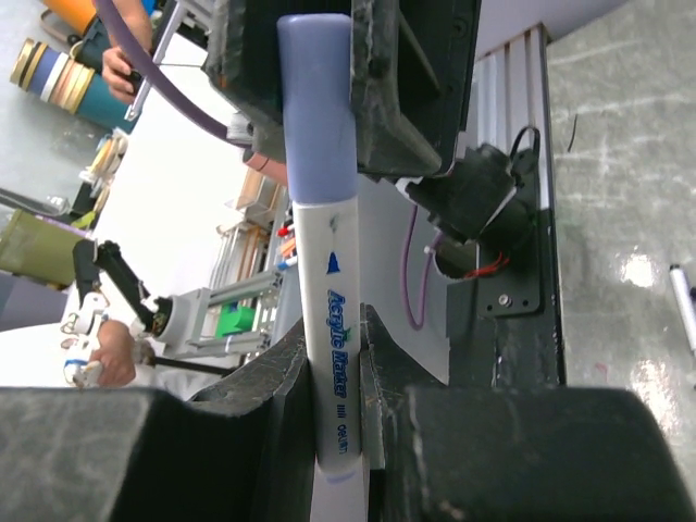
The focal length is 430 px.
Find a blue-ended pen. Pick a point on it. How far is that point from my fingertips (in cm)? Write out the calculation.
Where the fingertips would meet: at (340, 311), depth: about 14.9 cm
Blue-ended pen: at (315, 40), depth: about 6.7 cm
Forward = object depth - fingertip depth = 6.7 - 14.9 = -8.2 cm
Right of the fingertips: about -0.1 cm
Down from the fingertips: about -5.3 cm
Straight-line distance = sqrt(forward^2 + right^2 + down^2) = sqrt((-8.2)^2 + (-0.1)^2 + (-5.3)^2) = 9.8 cm
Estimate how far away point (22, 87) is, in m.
2.02
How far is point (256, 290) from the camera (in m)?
0.84
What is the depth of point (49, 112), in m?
2.17
